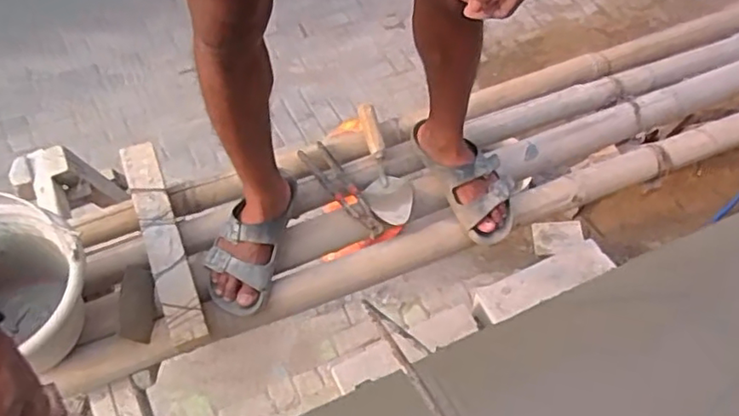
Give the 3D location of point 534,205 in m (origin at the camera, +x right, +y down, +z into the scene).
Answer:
(0.306, -0.004, 1.156)

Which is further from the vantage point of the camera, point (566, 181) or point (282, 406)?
point (282, 406)

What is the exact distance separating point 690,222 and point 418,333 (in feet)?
4.130

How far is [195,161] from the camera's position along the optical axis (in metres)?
2.767

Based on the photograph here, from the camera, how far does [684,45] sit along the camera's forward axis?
4.391 feet

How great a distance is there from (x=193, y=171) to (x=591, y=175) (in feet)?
6.503

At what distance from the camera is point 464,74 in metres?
0.920

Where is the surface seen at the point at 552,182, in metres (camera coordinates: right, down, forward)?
(0.342, -0.047, 1.160)

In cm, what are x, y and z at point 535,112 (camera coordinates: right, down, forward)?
(32.3, -18.7, 121.5)

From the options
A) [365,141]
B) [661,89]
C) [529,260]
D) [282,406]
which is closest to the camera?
[365,141]

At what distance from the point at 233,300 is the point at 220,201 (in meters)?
0.202

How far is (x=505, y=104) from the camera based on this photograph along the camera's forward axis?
3.906ft

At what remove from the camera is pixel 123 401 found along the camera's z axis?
96.4 cm

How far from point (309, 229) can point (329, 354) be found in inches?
55.73

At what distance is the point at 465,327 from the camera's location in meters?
2.407

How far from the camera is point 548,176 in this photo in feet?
3.868

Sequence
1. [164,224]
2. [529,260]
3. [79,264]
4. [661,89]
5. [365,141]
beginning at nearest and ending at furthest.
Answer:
[79,264], [164,224], [365,141], [661,89], [529,260]

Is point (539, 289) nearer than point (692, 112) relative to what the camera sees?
No

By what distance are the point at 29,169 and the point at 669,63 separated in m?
1.270

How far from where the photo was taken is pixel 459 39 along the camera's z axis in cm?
88.3

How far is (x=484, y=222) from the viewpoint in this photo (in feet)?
3.505

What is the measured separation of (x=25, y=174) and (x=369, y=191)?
0.626 m

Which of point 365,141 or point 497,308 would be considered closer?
point 365,141
